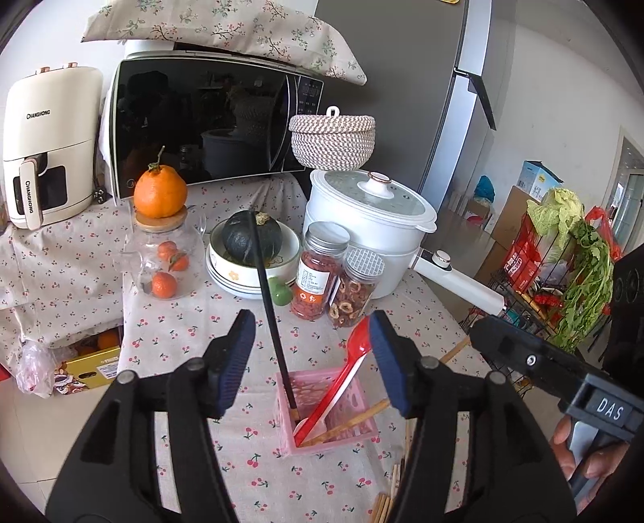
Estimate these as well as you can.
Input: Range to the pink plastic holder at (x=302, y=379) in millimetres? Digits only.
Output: 204
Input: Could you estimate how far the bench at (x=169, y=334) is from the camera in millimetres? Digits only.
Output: 292
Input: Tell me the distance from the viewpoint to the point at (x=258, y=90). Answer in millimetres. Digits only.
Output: 403
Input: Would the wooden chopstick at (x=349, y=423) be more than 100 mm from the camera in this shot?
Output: Yes.
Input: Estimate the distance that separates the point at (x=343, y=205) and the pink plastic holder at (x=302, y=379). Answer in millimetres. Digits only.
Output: 234
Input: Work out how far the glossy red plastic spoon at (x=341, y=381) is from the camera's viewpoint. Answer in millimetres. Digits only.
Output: 204
